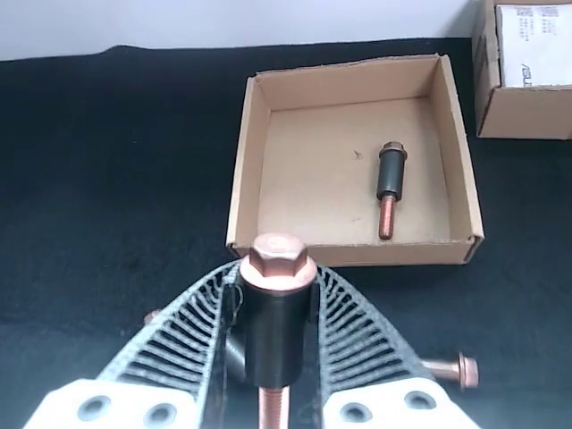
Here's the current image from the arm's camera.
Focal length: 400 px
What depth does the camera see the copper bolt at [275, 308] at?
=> 4.6 inches
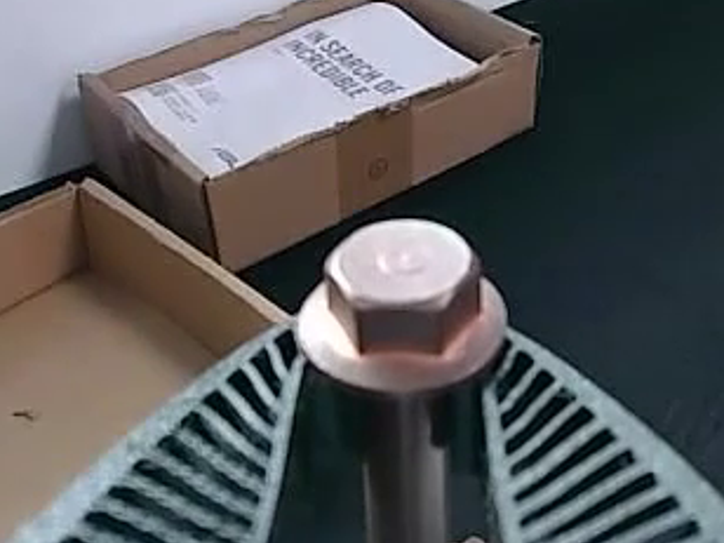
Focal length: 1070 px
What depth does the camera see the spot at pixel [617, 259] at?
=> 18.1 inches
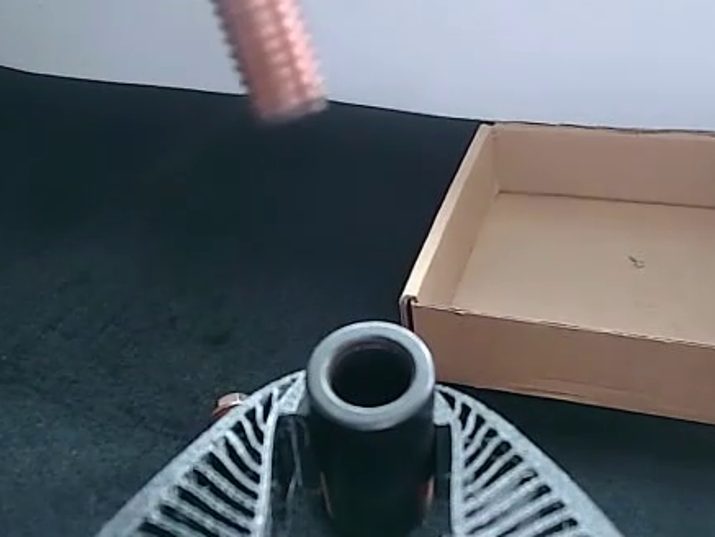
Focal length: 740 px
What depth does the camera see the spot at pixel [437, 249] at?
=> 12.1 inches
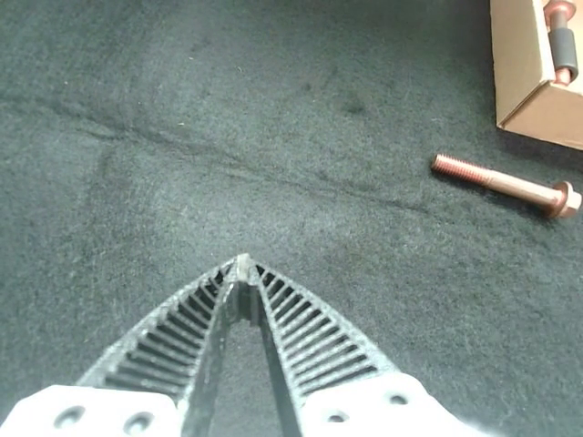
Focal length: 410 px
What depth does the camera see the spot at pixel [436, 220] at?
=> 8.0 inches
